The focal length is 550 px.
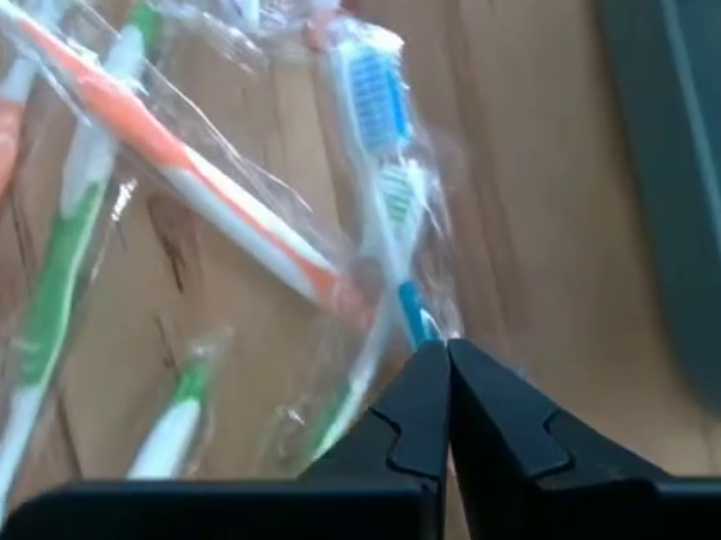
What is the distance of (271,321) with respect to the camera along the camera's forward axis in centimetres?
16.5

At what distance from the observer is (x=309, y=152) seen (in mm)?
171

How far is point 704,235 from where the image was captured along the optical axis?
132 millimetres

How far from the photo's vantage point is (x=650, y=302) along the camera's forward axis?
168 millimetres

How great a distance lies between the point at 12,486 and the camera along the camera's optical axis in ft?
0.507

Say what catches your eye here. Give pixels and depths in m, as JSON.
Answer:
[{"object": "blue-bristled toothbrush", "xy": [377, 145], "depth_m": 0.161}]

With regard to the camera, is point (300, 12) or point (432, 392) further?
point (300, 12)

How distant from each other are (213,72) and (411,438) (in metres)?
0.142

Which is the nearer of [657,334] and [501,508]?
[501,508]

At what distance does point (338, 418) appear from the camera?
158mm

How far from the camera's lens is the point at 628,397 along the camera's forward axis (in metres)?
0.164

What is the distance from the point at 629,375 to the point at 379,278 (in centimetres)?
8.3

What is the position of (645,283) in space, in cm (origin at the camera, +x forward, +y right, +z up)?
(16.8, 9.0, -0.4)

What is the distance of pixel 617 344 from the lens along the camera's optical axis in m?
0.166

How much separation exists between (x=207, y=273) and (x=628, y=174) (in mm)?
136

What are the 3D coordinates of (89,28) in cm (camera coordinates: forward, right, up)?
(16.9, -8.0, 7.2)

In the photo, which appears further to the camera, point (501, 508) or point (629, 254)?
point (629, 254)

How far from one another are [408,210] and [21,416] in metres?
0.120
